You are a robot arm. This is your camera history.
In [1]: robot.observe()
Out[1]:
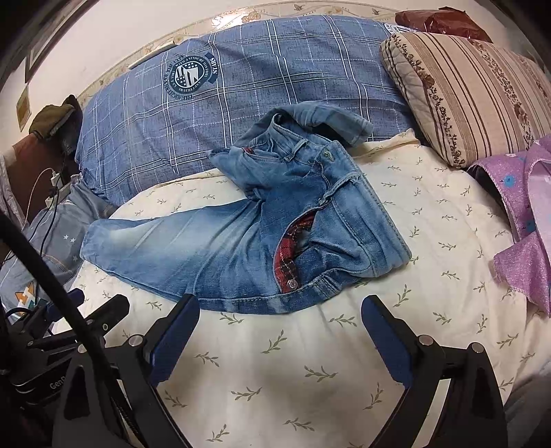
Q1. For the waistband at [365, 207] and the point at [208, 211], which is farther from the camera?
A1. the point at [208, 211]

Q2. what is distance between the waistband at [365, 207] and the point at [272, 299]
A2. 0.119 m

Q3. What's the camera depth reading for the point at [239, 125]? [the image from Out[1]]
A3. 0.422 m

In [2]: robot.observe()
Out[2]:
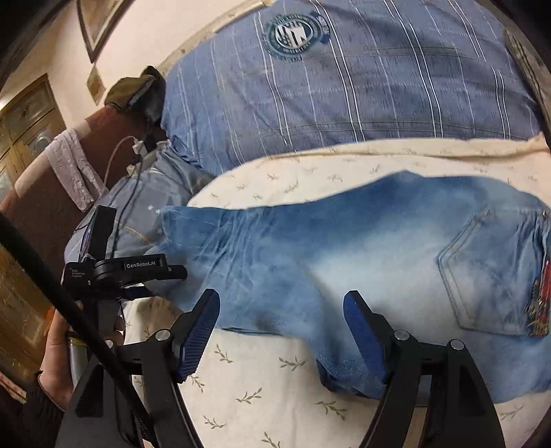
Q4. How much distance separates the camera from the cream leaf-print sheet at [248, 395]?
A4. 0.147 m

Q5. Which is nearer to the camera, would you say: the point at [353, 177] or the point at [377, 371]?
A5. the point at [377, 371]

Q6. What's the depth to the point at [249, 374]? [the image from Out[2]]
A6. 0.162 m

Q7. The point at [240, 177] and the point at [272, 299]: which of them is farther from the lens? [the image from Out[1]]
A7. the point at [240, 177]

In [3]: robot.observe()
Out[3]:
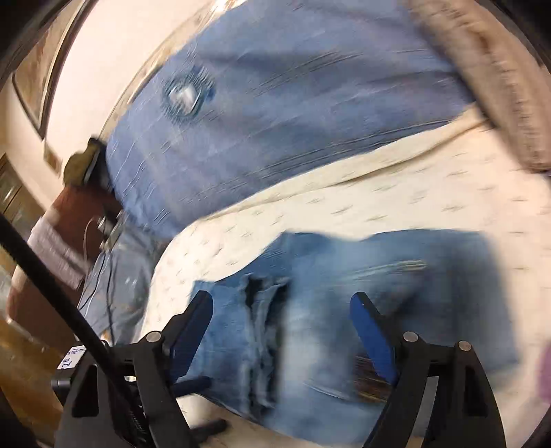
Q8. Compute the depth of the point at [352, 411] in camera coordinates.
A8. 0.115 m

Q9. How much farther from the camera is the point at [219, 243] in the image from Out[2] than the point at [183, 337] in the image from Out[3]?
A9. 0.206 m

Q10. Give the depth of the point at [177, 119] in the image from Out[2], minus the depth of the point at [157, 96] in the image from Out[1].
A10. 0.134 m

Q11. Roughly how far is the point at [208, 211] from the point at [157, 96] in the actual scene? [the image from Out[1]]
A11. 0.392 m

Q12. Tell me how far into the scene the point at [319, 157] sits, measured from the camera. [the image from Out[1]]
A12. 0.261 m

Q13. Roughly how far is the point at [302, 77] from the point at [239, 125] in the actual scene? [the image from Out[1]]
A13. 0.178 m

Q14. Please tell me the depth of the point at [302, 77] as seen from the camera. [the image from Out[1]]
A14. 0.361 m

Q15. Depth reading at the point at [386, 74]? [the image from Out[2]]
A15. 0.260 m

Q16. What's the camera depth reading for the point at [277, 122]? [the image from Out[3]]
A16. 0.332 m

